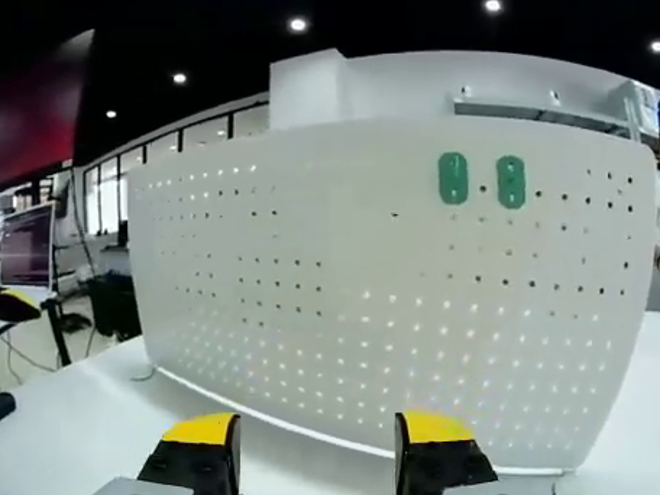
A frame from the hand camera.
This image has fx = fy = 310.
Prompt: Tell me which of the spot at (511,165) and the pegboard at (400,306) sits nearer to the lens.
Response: the spot at (511,165)

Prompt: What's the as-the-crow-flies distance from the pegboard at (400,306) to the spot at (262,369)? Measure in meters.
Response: 0.20 meters

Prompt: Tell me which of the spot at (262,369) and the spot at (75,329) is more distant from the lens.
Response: the spot at (75,329)

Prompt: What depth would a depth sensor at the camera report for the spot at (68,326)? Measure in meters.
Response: 2.15 meters

